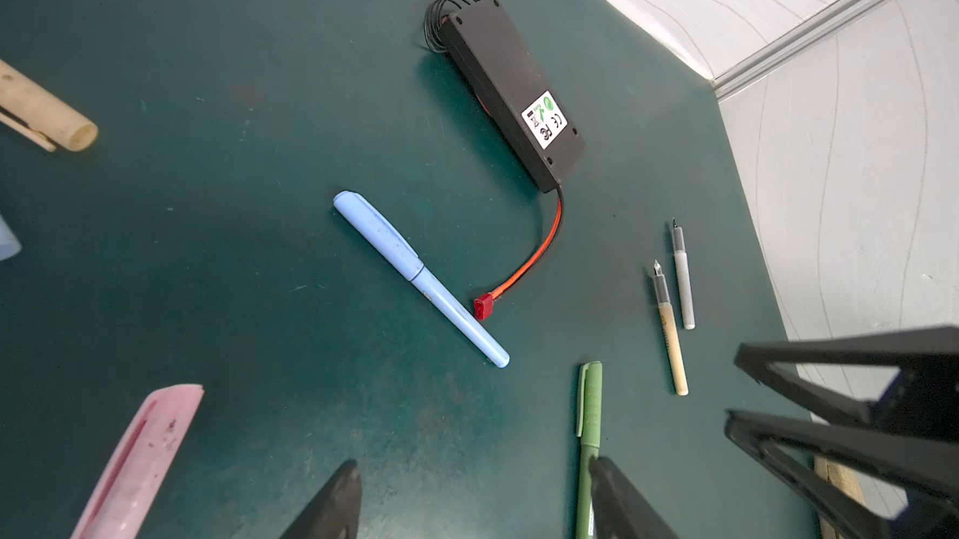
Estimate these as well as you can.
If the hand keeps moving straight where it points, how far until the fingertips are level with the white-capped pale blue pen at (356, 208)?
13.2 cm
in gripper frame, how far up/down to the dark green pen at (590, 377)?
down by 9.9 cm
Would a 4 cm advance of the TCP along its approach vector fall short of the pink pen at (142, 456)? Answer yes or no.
no
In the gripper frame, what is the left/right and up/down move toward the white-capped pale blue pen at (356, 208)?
left by 6.1 cm, then up by 3.0 cm
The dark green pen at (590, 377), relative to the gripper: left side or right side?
right
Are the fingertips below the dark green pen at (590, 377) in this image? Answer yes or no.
yes
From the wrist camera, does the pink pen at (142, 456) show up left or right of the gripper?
left
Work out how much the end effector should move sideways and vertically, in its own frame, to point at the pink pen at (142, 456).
left by 11.5 cm, then down by 2.3 cm
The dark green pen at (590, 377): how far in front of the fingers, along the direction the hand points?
15.1 cm
